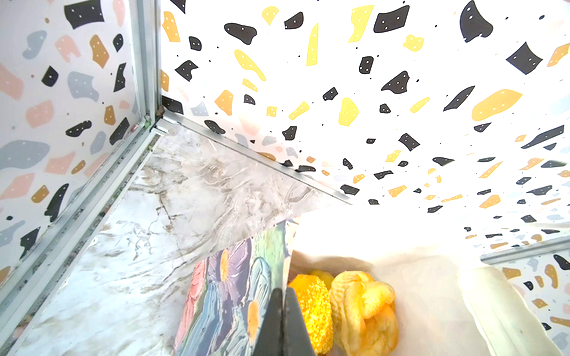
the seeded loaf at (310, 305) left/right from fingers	2.9 centimetres right
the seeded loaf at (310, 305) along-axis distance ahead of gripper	5.6 centimetres
